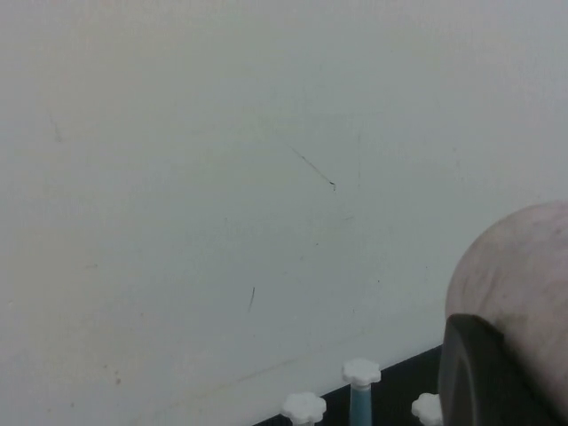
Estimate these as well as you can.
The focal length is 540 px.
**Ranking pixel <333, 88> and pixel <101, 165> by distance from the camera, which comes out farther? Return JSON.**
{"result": "pixel <333, 88>"}

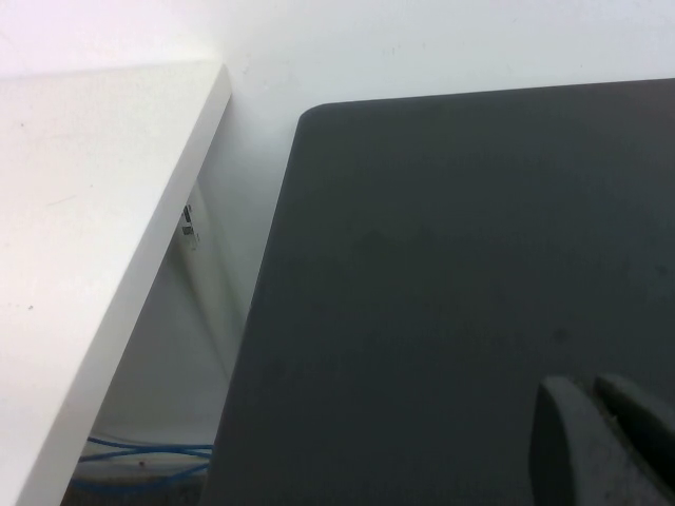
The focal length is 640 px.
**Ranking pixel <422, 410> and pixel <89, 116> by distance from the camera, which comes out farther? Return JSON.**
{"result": "pixel <89, 116>"}

